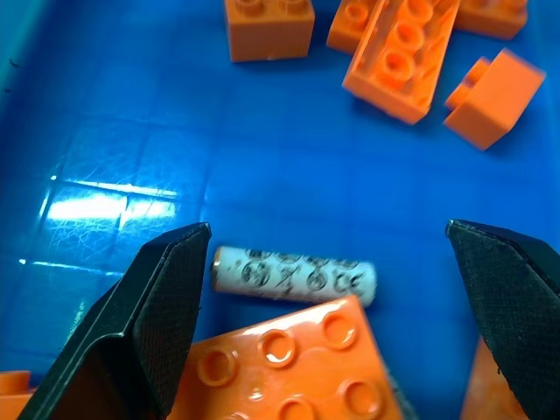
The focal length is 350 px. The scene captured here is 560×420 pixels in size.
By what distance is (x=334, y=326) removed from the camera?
88mm

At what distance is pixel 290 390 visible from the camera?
8.1 cm

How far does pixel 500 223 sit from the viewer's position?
12.0 centimetres

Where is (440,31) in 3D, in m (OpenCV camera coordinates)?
(0.065, -0.071, 0.136)

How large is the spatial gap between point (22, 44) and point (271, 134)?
0.10 m

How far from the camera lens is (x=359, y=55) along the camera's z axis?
120mm

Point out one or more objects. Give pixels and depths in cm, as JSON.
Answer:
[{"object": "orange brick", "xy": [297, 368], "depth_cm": 8.3}]

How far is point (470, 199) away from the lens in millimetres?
122

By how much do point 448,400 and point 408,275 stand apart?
36mm

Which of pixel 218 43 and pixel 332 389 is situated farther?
pixel 218 43

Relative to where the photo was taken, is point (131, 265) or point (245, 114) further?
point (245, 114)

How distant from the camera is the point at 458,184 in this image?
12.4 cm

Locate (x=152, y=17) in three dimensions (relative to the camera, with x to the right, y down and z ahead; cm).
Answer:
(-5.0, -7.7, 13.8)

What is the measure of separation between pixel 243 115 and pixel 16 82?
0.262ft

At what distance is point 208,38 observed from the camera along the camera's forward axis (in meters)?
0.14

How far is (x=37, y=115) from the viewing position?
4.58 inches

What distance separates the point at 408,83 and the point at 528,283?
0.271ft
